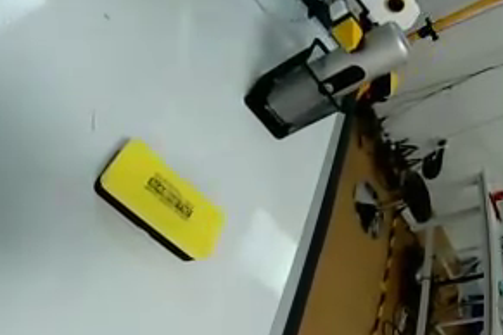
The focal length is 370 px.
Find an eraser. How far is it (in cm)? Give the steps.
Location: (159, 199)
Opposite edges: (108, 158), (215, 246)
Size in pixels = sqrt((215 - 108)^2 + (246 - 158)^2) = 139 px
True size ≈ 11.6 cm
Distance from the camera = focal length * true size / size in pixels = 370 * 11.6 / 139 = 30.9 cm
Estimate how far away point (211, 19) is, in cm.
42.6
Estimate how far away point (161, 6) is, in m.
0.368
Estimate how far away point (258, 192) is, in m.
0.405
